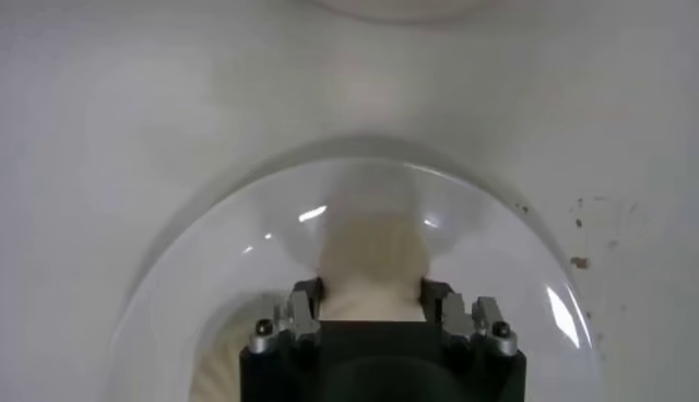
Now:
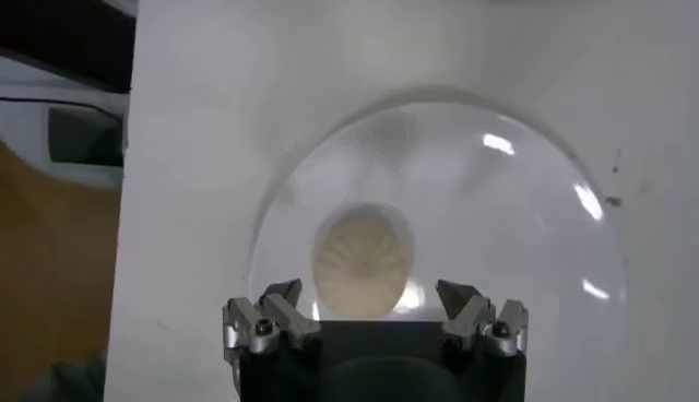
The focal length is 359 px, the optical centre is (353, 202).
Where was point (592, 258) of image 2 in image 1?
[559, 340]
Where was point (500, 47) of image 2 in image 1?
[431, 81]
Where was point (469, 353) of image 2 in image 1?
on the gripper
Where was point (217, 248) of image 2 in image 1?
[68, 361]
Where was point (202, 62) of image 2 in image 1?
[45, 112]
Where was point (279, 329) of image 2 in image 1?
on the gripper
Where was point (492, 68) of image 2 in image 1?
[422, 107]
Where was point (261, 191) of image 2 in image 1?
[129, 279]
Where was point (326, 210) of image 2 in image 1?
[212, 302]
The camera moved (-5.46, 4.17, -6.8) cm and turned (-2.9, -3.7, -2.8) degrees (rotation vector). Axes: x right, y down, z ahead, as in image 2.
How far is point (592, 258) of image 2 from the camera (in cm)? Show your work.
Same point in image 1: (559, 340)
Lens distortion: small
Corrected for the turn = (559, 340) rotated by (2.9, 3.7, 2.8) degrees = (580, 335)
Parallax in y = 335 - 258 = 77 px
Pixels from centre = 335 - 202 = 133 px
Depth = (focal length × move down - pixels from centre × move ahead) / parallax = (359 × 4.17 - 133 × (-6.8)) / 77 = (1497.03 - (-904.4)) / 77 = 2401.43 / 77 = 31.2 cm
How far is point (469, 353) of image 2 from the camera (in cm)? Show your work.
Same point in image 1: it moves with the camera, so can't triangulate
Estimated depth ≈ 14.5 cm
